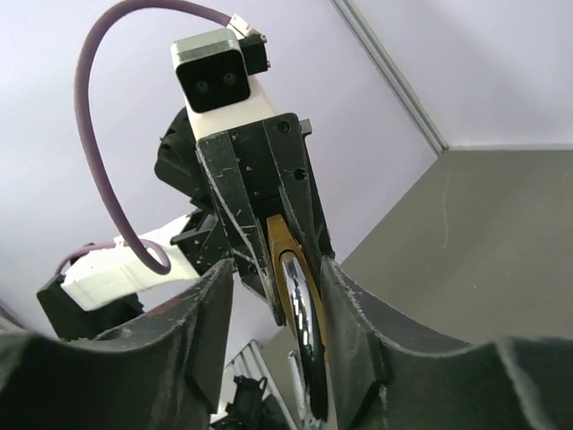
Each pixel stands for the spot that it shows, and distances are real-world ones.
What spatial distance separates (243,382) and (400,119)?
0.96 m

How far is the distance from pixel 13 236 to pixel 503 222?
3.099 feet

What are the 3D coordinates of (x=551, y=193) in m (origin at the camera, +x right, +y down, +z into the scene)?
(0.457, -0.041, 0.597)

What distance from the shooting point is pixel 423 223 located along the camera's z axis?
0.78 m

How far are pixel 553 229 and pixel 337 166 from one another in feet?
1.57

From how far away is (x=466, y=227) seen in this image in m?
0.68

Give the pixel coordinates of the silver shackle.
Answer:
(301,324)

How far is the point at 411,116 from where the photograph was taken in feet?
3.07

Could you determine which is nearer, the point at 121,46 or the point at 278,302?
the point at 278,302

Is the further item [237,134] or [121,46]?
[121,46]

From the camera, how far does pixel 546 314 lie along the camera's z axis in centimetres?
46.3

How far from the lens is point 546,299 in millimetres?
477

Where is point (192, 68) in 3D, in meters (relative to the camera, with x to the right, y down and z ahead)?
(-0.056, -0.089, 0.208)

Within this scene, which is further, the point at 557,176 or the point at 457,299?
the point at 557,176

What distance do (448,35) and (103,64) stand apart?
2.285 feet

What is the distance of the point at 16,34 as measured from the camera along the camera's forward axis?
65.1cm

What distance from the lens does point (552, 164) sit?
2.111ft

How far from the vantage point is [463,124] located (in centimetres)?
84.8
